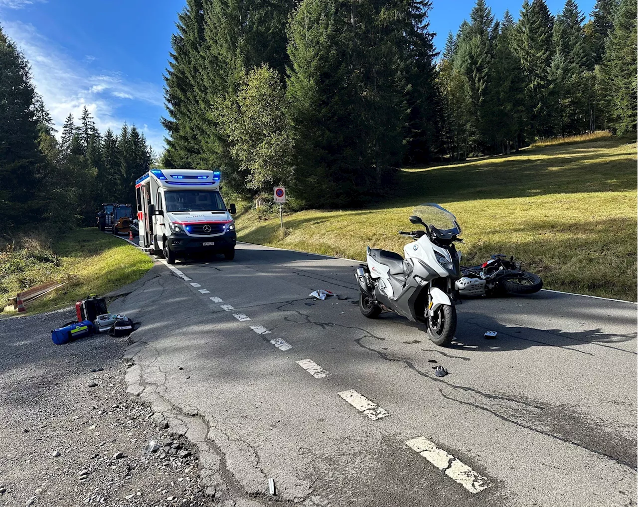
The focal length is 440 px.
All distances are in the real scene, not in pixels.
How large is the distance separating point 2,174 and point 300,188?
21492 mm

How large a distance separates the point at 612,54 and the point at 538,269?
6068cm

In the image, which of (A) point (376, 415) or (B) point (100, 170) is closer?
(A) point (376, 415)

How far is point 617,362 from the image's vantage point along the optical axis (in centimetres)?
445

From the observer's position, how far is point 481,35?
72.4 meters

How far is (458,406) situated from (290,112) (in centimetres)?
2628

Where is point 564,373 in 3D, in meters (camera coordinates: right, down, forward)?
(2.37, 1.16, 4.21)

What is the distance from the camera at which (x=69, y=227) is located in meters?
37.6

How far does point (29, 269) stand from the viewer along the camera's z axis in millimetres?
17750

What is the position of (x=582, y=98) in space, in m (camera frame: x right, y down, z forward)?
(36.21, -21.27, 59.91)

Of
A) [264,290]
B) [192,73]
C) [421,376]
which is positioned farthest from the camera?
[192,73]

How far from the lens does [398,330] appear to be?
19.5 ft

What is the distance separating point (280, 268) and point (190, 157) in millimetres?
36423

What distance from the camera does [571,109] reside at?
62.0 metres

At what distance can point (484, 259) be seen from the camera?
11023mm

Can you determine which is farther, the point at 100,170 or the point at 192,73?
the point at 100,170

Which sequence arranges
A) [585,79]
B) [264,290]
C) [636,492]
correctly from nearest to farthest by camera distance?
1. [636,492]
2. [264,290]
3. [585,79]

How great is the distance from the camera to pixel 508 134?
5575 cm

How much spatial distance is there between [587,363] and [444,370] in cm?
146

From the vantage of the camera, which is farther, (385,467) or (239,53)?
(239,53)

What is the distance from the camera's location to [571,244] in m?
10.4

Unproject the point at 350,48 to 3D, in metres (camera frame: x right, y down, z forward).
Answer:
(2.26, -14.64, 31.12)

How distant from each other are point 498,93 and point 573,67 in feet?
49.9
